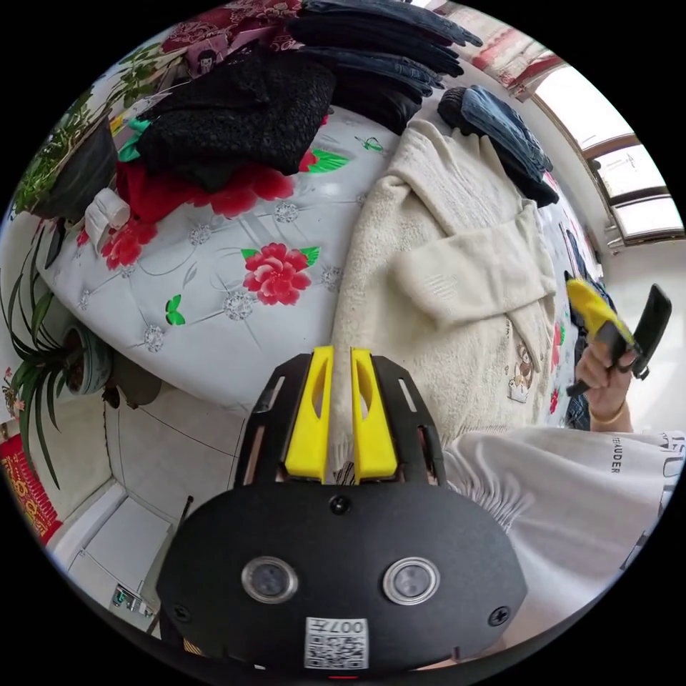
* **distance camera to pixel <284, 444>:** 6.6 centimetres.
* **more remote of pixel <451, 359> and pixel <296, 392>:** Pixel <451, 359>.
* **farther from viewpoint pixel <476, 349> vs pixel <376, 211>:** Pixel <476, 349>.
